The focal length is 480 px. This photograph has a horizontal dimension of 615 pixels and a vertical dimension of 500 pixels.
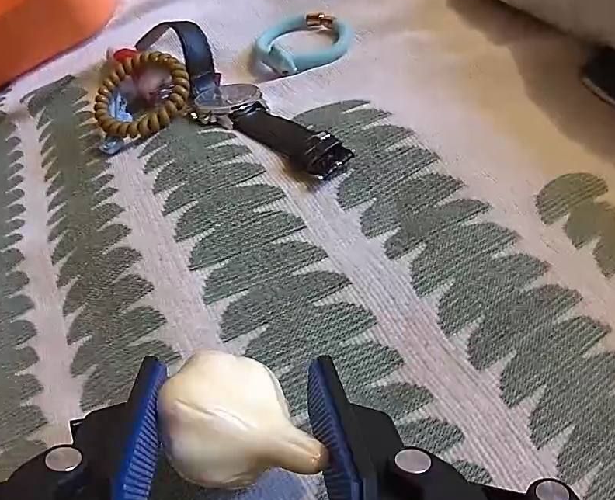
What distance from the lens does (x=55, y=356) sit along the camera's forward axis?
0.177 meters

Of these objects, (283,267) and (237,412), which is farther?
(283,267)

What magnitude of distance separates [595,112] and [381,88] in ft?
0.395

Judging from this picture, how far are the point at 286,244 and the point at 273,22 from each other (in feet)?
0.642

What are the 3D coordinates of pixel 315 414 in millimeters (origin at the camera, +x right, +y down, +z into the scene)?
(3, 39, 110)

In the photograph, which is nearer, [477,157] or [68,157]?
[477,157]

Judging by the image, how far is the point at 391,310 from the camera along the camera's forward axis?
16.1 centimetres

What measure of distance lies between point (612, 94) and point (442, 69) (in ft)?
0.341

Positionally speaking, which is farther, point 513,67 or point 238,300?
point 513,67

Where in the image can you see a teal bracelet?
[299,49]

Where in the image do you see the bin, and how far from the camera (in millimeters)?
(28, 15), 314 millimeters

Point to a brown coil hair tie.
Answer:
[142,94]

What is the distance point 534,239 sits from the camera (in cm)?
17.0

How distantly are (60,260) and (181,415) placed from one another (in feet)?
0.482

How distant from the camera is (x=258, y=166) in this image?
8.08 inches

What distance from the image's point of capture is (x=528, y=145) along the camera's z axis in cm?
20.3

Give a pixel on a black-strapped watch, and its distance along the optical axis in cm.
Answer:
[244, 109], 23.4 cm

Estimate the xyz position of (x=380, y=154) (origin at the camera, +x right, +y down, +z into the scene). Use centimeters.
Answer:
(3.1, -4.1, 20.2)

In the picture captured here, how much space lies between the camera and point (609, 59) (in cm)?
23.3

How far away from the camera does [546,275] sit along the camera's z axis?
0.159 metres

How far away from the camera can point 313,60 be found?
0.858 feet
